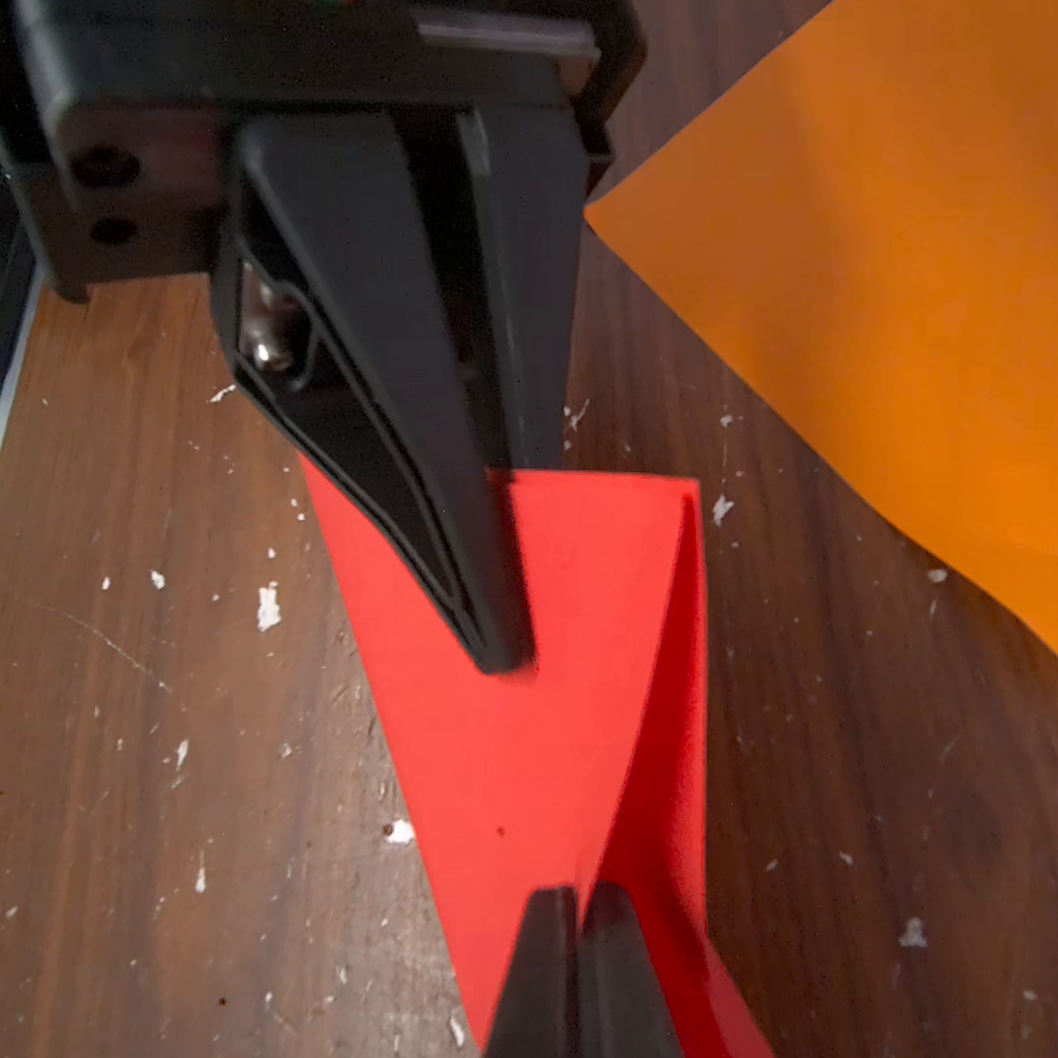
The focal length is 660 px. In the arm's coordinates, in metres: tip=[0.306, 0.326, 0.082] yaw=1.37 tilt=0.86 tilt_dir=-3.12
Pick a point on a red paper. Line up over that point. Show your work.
Red paper: pixel (549, 762)
Spot straight below the gripper: (623, 887)
Error right in the picture ≈ -0.001 m
Error up in the picture ≈ 0.022 m
Picture right, in the arm's axes = (cos(yaw), sin(yaw)) = (cos(1.37), sin(1.37)) = (0.199, 0.980)
Picture up, in the arm's axes = (-sin(yaw), cos(yaw)) = (-0.980, 0.199)
Move = error right * picture right + error up * picture up = -0.001 * (0.199, 0.980) + 0.022 * (-0.980, 0.199) = (-0.022, 0.003) m
Target = tip + move = (0.306, 0.326) + (-0.022, 0.003) = (0.284, 0.329) m
Length of the move = sqrt((-0.022)^2 + 0.003^2) = 0.022 m
Lined up before moving (within 0.02 m)? 0.022 >= 0.02, so no
